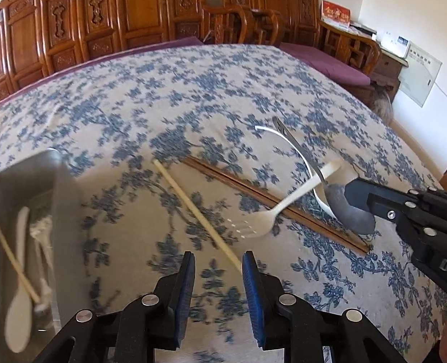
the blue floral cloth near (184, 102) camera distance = 32.0 cm
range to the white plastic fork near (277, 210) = 19.5 cm
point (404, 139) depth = 127.1 cm
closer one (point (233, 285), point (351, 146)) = point (233, 285)
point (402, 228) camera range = 8.9 cm
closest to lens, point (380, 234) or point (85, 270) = point (85, 270)
